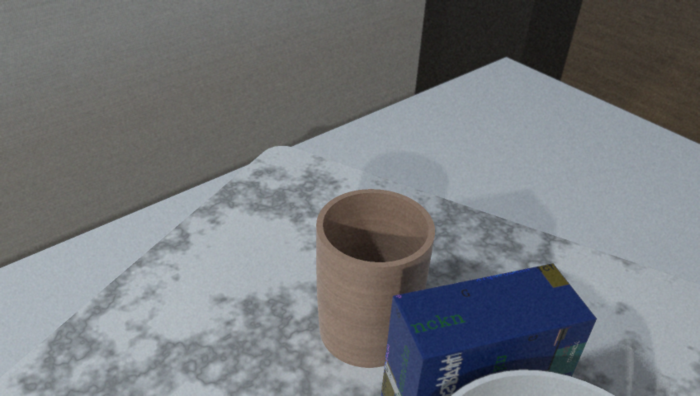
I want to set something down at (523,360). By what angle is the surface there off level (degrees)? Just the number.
90

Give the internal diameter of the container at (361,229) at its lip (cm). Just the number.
4.6

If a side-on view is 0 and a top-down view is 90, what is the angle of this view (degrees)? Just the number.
38

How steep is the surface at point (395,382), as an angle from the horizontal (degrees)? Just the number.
90

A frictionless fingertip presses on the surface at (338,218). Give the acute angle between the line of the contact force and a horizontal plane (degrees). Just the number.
0

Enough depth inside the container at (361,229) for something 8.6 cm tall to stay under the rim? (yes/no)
no

